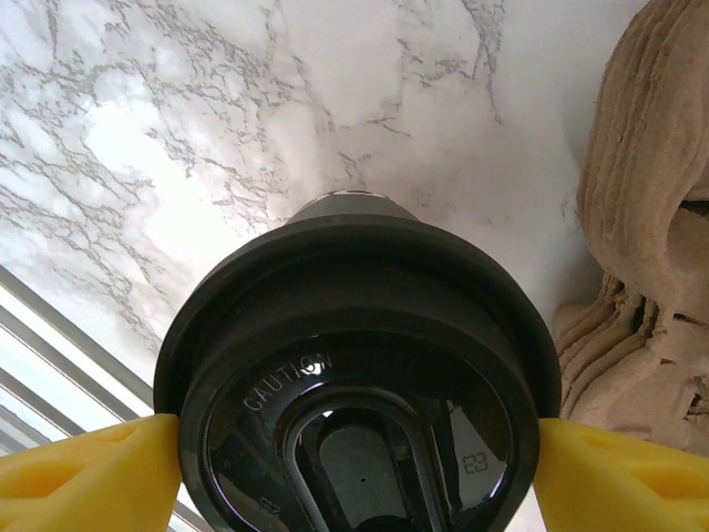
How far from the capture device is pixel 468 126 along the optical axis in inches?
7.01

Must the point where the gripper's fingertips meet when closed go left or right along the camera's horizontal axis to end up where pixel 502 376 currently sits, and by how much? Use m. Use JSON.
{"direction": "right", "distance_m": 0.025}

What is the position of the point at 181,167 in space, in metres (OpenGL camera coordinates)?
(-0.073, 0.043, -0.182)

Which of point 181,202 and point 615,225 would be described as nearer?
point 615,225

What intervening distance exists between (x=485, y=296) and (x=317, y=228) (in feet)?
0.113

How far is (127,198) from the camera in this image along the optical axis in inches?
7.35

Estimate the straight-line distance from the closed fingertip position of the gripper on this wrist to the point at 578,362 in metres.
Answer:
0.096

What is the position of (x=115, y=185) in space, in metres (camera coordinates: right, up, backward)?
(-0.102, 0.036, -0.184)

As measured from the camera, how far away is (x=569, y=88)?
0.569 ft

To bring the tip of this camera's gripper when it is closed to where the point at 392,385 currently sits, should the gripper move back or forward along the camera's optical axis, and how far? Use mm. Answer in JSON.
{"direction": "back", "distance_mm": 18}

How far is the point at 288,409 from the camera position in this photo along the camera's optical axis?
0.077 meters

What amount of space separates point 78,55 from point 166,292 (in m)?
0.101

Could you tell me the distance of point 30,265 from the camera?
0.646ft

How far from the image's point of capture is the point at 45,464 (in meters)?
0.071

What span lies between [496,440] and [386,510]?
26mm

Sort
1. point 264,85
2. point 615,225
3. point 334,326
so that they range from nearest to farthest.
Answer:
1. point 334,326
2. point 615,225
3. point 264,85

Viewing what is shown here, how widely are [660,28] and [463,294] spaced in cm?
9.6

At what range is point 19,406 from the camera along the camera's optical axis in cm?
22.5

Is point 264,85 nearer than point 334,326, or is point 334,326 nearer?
point 334,326

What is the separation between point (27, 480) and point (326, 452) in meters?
0.048

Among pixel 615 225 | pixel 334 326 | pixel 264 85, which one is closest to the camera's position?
pixel 334 326

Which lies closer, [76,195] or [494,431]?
[494,431]

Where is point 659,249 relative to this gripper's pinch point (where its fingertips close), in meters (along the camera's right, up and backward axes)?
(0.086, 0.042, -0.029)

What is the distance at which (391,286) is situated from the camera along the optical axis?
75 millimetres

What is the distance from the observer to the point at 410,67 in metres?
0.170

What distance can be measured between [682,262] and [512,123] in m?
0.081

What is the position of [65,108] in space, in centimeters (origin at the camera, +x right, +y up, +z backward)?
(-11.6, 6.5, -17.3)
